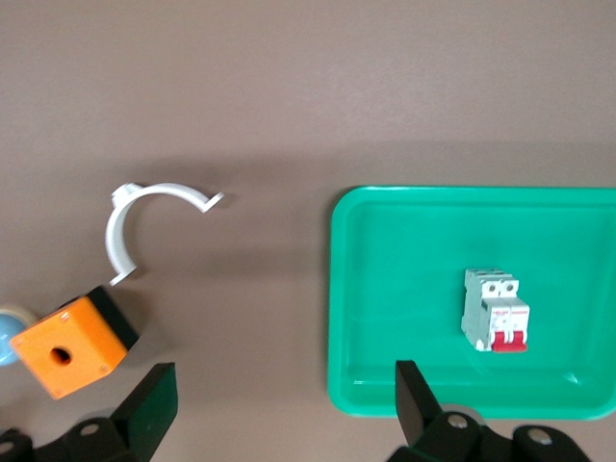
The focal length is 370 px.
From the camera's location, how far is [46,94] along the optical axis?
1.176ft

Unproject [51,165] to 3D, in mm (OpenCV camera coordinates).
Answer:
(-265, -69, 377)

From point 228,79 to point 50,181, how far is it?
0.703 ft

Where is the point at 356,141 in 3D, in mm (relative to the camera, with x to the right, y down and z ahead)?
(46, -89, 367)

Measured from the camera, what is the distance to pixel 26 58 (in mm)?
350

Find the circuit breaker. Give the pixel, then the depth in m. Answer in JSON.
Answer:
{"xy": [496, 310], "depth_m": 0.344}

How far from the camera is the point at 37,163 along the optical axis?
1.236 feet

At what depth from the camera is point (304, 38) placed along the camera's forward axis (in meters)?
0.342

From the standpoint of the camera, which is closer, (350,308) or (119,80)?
(119,80)

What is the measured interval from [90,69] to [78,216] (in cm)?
14.8

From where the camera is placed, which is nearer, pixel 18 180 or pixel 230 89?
pixel 230 89

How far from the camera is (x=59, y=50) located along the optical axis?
1.140 ft

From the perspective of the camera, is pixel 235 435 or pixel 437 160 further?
pixel 235 435

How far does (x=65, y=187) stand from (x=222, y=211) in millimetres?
164

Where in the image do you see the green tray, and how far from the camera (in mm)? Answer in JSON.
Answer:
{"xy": [404, 290], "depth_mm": 409}

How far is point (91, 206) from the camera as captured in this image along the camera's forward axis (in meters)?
0.388

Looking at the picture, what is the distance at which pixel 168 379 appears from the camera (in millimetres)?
142

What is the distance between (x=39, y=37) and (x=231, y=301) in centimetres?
31.5

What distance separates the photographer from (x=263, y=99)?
14.07 inches
